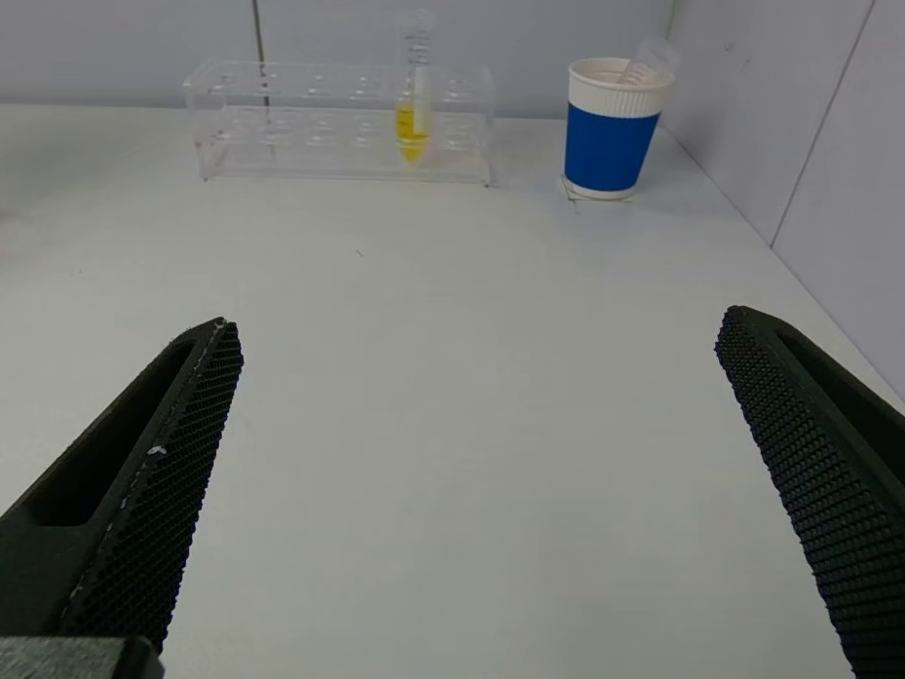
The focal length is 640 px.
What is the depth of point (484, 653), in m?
0.22
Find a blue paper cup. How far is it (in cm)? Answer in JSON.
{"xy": [614, 108], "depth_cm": 45.3}
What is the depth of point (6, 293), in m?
0.38
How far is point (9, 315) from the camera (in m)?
0.36
